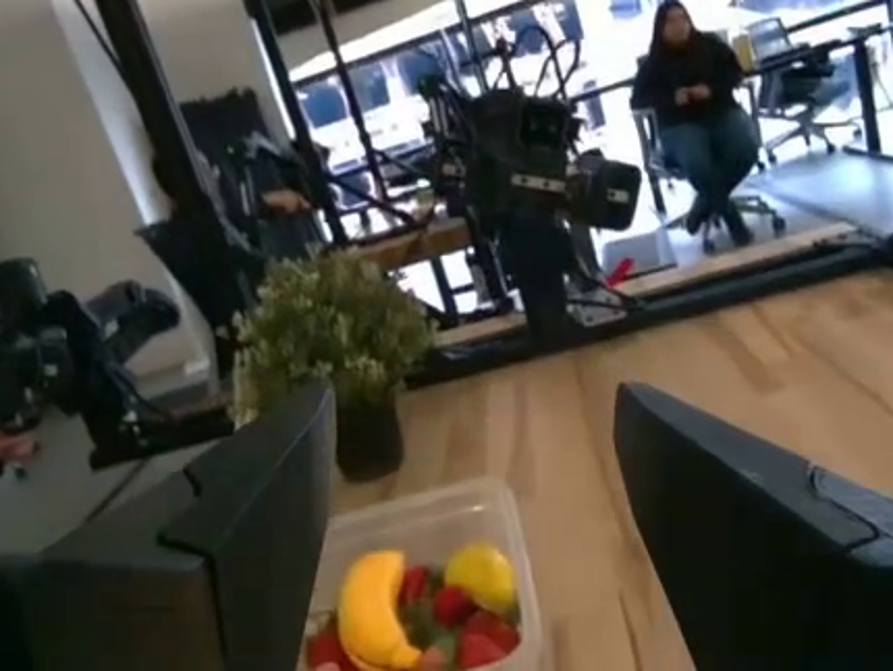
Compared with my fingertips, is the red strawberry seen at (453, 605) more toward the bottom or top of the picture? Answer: bottom
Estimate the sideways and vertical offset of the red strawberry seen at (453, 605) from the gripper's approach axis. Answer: 0.3 cm right, 25.8 cm down
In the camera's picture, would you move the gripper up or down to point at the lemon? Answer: down
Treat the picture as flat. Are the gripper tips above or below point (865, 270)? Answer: below
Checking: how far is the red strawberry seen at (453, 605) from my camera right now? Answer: 40.1 cm
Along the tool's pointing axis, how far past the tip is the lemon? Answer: 23.2 cm
